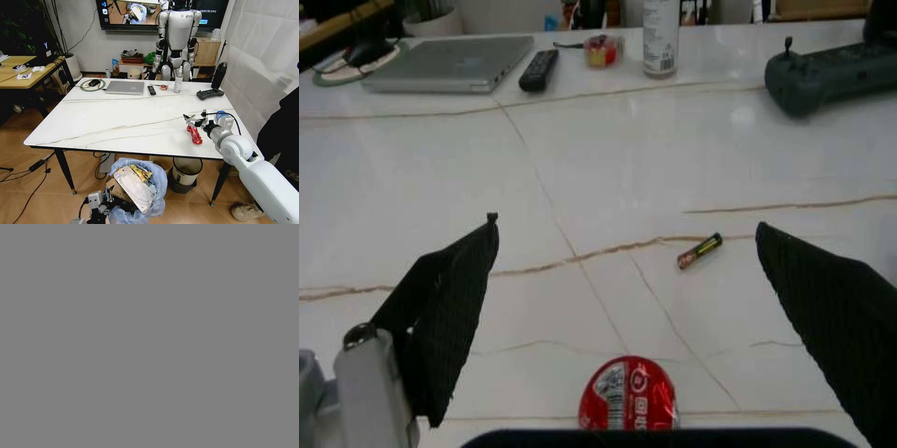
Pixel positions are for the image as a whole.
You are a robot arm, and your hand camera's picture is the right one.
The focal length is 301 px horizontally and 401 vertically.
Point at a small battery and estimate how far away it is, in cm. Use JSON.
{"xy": [701, 249], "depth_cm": 25.8}
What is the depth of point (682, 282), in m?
0.25
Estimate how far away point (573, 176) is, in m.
0.35
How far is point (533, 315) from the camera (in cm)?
24.6
